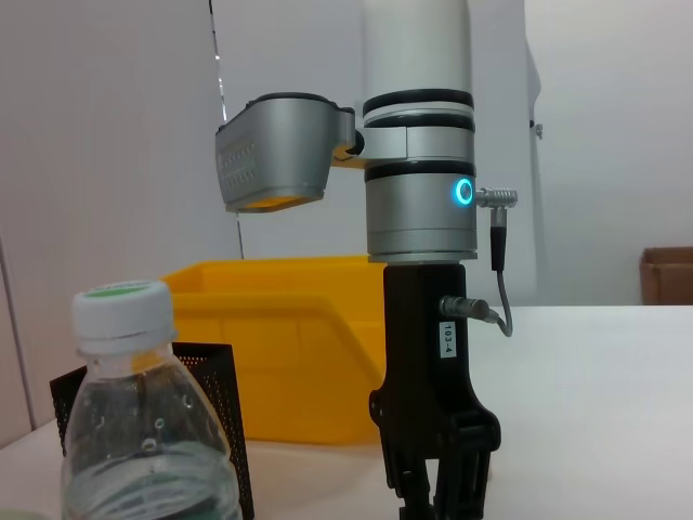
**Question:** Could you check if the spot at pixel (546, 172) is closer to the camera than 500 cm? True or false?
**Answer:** True

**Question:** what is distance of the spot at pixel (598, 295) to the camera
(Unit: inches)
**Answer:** 106.9 in

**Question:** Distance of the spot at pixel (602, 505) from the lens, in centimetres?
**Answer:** 38.2 cm

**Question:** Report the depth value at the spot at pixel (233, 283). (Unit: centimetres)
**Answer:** 61.2 cm

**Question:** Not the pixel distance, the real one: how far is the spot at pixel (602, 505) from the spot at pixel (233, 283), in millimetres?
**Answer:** 360 mm

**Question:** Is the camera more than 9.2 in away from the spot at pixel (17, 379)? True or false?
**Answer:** True

